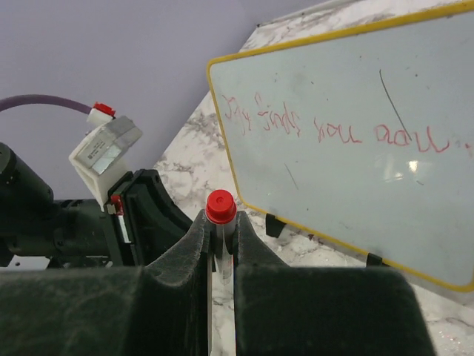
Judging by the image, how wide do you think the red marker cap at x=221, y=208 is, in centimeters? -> 1.0 cm.
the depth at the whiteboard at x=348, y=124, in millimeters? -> 244 mm.
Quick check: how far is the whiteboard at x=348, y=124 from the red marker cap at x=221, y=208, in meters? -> 0.185 m.
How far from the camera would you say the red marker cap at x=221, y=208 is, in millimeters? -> 98 mm.
